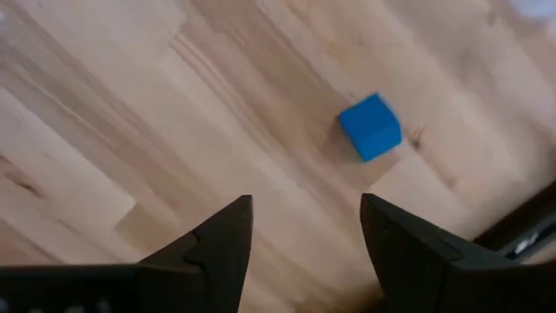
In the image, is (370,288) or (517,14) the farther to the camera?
(370,288)

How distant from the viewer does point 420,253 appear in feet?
0.22

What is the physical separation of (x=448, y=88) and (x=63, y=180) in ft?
0.96

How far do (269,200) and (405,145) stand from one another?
4.27 inches

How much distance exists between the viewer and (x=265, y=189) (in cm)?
21.4

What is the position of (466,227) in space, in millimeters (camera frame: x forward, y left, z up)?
(218, -143, -55)

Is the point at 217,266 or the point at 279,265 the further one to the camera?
the point at 279,265

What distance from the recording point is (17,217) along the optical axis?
22.2cm

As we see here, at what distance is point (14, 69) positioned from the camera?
0.19 metres

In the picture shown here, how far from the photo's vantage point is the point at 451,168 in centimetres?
20.8

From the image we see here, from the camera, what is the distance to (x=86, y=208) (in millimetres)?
219

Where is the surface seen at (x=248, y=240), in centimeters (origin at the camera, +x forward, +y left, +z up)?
(9.6, 1.2, -2.8)

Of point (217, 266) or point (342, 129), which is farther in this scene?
point (342, 129)

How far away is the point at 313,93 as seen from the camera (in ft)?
0.64

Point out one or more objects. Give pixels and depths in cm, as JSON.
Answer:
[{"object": "blue cube", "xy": [370, 128], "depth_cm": 18.4}, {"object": "table", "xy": [130, 130], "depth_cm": 20.4}]

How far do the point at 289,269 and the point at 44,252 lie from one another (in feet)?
0.67

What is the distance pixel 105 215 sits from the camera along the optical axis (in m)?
0.22

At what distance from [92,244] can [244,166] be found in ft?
0.47
